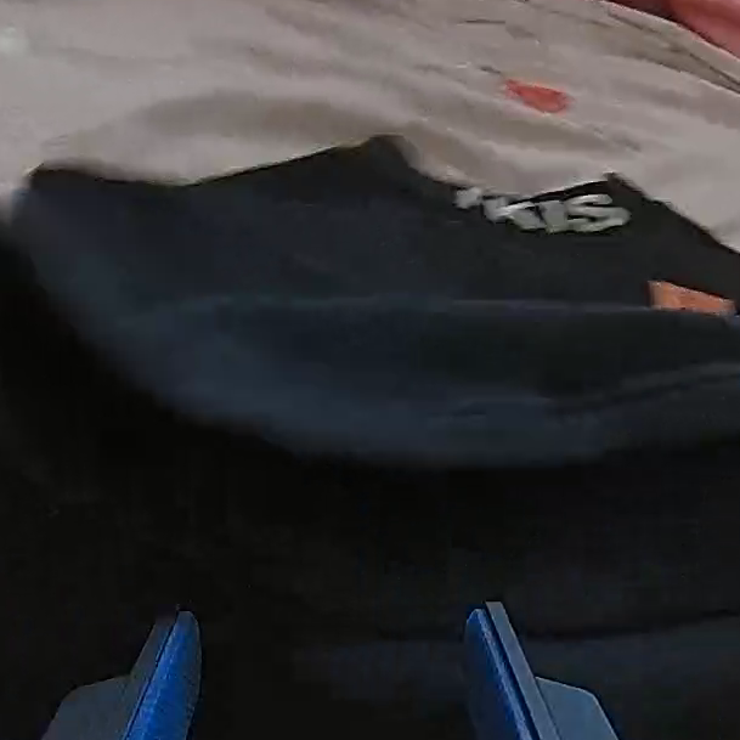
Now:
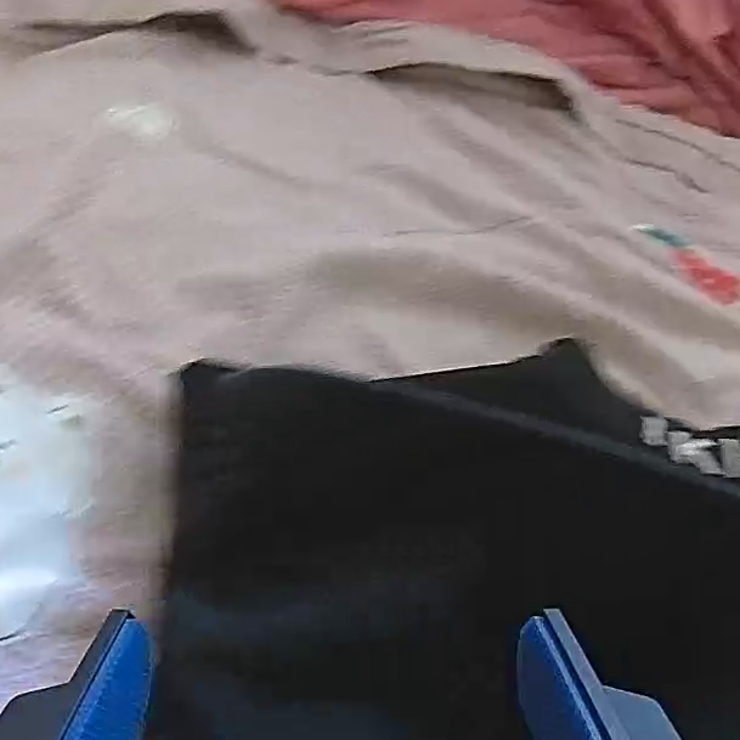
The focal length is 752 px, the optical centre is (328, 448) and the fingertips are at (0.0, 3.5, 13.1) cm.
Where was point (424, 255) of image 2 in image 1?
[247, 95]
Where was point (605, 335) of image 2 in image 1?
[423, 137]
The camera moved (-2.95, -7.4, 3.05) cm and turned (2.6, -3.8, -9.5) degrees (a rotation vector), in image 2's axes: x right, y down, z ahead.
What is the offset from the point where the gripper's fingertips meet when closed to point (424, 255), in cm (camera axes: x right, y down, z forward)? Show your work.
In image 1: (247, 95)
Lens distortion: too large to triangulate
Estimated depth ~ 29.8 cm
Right of the camera ~ 3.9 cm
Down from the camera ~ -7.8 cm
From the fingertips = (right, down, depth) - fingertips = (3.9, -7.8, 29.8) - (0.0, 3.5, 13.1) = (3.9, -11.3, 16.7) cm
If I closed now, would that point be between the fingertips? no
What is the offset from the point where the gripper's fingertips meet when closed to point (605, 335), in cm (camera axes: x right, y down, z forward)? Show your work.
In image 1: (423, 137)
Lens distortion: too large to triangulate
Estimated depth ~ 31.1 cm
Right of the camera ~ 12.1 cm
Down from the camera ~ -4.9 cm
From the fingertips = (right, down, depth) - fingertips = (12.1, -4.9, 31.1) - (0.0, 3.5, 13.1) = (12.1, -8.4, 18.0) cm
If I closed now, would that point be between the fingertips? no
